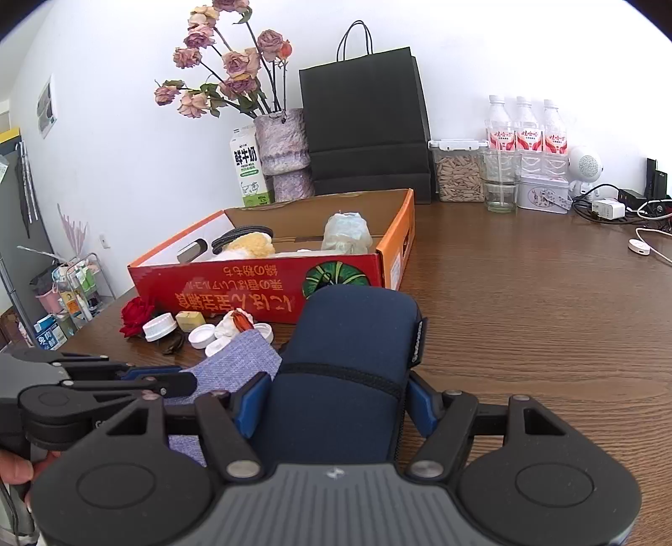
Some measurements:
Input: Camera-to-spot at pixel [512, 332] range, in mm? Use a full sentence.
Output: Seen from the camera, the spot at pixel [512, 332] lies at a depth of 228 millimetres.
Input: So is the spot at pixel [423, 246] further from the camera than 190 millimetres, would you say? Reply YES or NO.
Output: YES
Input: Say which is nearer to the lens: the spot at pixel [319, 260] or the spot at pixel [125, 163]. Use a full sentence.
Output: Of the spot at pixel [319, 260] and the spot at pixel [125, 163], the camera is closer to the spot at pixel [319, 260].
